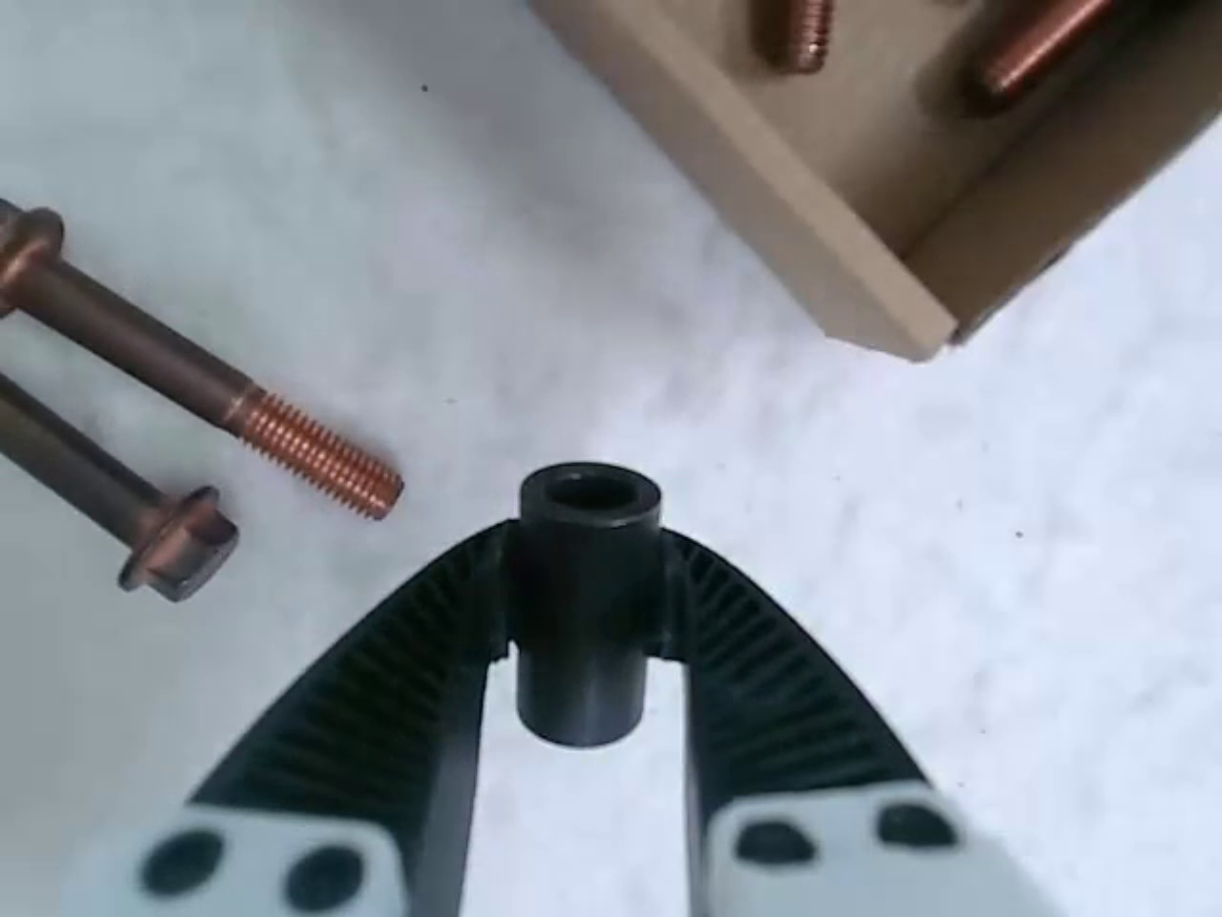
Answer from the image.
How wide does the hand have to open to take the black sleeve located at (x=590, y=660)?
2.1 centimetres.
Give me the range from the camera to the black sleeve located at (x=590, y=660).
11.5 centimetres.
